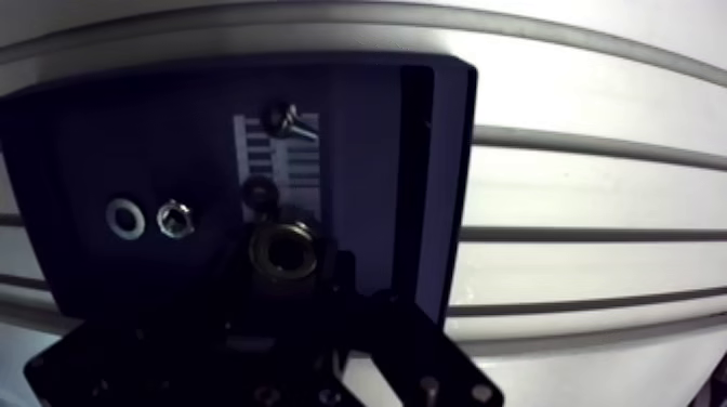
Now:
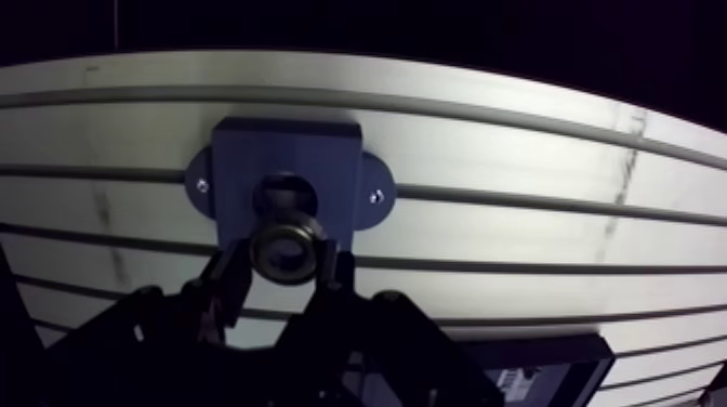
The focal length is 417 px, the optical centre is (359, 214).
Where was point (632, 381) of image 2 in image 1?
[600, 232]
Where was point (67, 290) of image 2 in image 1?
out of view
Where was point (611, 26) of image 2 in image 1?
out of view
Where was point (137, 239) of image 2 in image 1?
out of view
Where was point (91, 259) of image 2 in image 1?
out of view
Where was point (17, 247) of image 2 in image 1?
out of view
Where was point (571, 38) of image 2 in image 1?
out of view
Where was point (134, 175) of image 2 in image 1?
out of view
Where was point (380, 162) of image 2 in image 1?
out of view
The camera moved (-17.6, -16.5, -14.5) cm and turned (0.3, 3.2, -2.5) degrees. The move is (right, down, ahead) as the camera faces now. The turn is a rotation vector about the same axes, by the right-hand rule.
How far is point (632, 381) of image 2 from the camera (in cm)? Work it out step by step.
In image 1: (600, 232)
Lens distortion: too large to triangulate
Estimated depth ≈ 35.2 cm
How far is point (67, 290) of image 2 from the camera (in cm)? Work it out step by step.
In image 1: out of view, so can't triangulate
Estimated depth ≈ 26.9 cm
